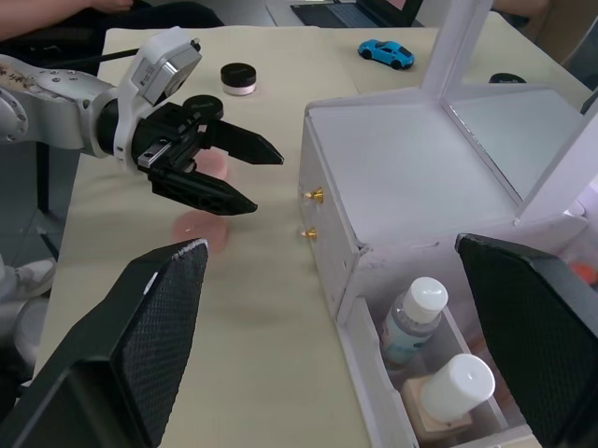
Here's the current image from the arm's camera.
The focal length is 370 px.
Query: Tell me the distance from the viewpoint to the spot at (490, 338). Report lengths in centimetres.
Result: Relative to the camera, the spot at (490, 338) sits at a depth of 8.7 centimetres.
Query: Of the spot at (180, 130) and the spot at (265, 91), which one is farther from the camera?
Result: Checking the spot at (265, 91) against the spot at (180, 130), the farther from the camera turns out to be the spot at (265, 91).
Query: Of the spot at (500, 150) and the spot at (547, 25), which sits deeper in the scene?
Result: Looking at the spot at (500, 150) and the spot at (547, 25), the one further back is the spot at (547, 25).
